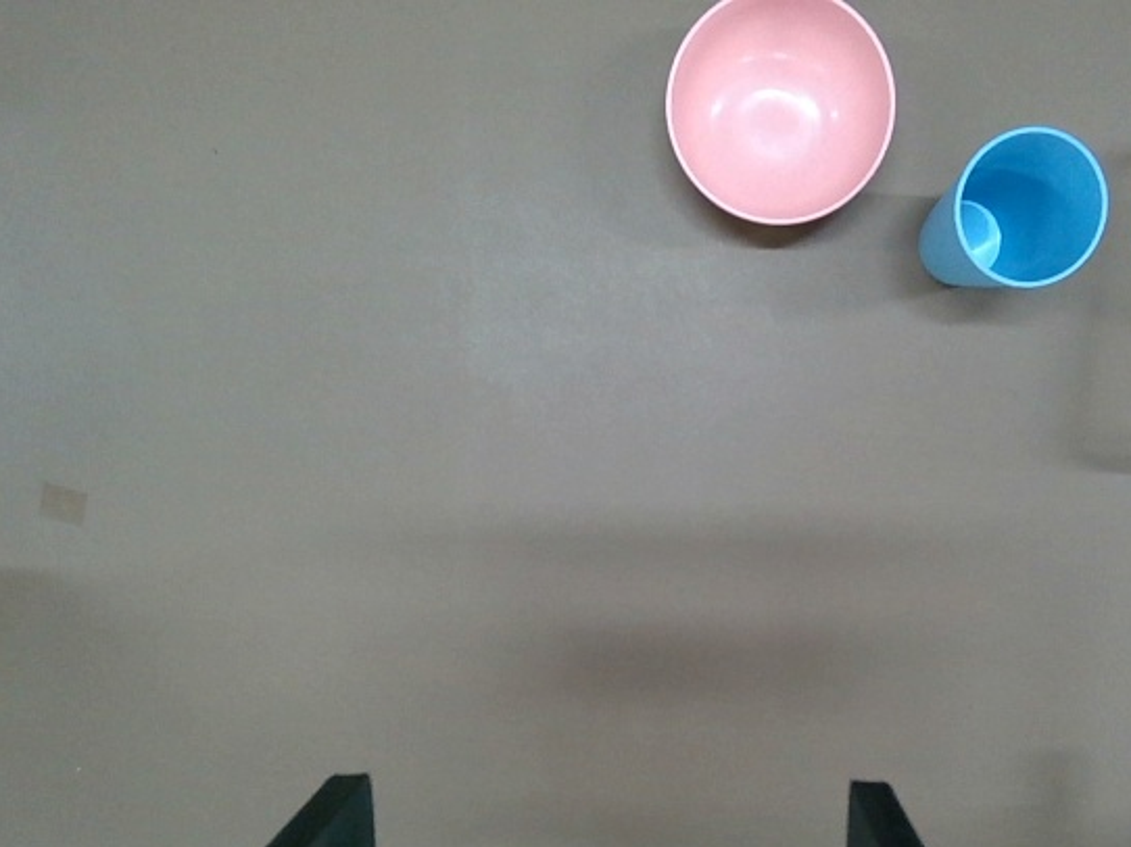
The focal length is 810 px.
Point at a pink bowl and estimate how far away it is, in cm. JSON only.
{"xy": [781, 107], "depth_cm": 50.6}
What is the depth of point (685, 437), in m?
0.548
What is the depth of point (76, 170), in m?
0.520
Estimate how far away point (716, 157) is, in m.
0.506
